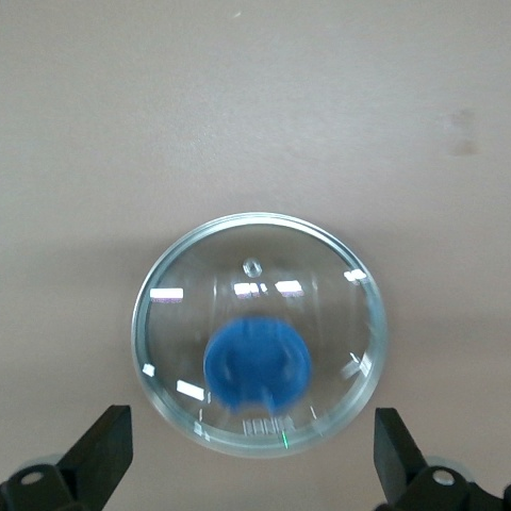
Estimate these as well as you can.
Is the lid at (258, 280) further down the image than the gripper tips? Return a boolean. false
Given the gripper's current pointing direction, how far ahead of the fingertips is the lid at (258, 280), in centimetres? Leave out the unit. 12.4
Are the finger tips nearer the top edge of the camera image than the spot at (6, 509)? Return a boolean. true
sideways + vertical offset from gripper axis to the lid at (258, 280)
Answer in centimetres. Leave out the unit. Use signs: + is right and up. -0.6, 3.8
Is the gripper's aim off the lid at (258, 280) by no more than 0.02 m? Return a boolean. false
